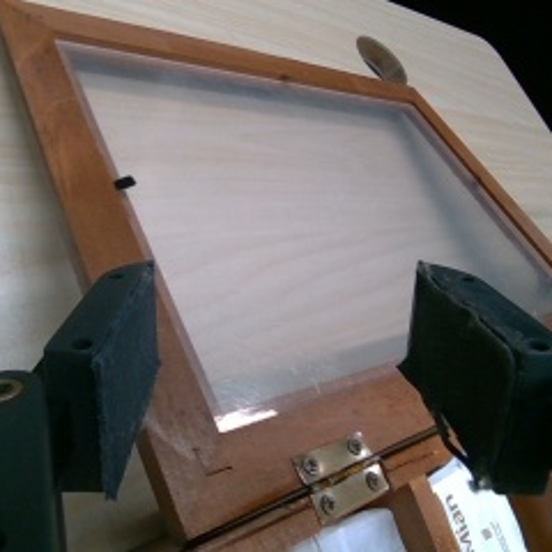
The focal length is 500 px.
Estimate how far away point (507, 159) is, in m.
0.409
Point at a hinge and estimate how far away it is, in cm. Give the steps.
Location: (339, 470)
Opposite edges: (328, 445), (358, 509)
Size in the image = sqrt((358 - 328)^2 + (509 - 445)^2) = 71 px
True size: about 1.6 cm
Distance from the camera = focal length * true size / size in the image = 500 * 1.6 / 71 = 11.3 cm
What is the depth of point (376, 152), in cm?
30.1
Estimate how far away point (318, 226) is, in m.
0.240
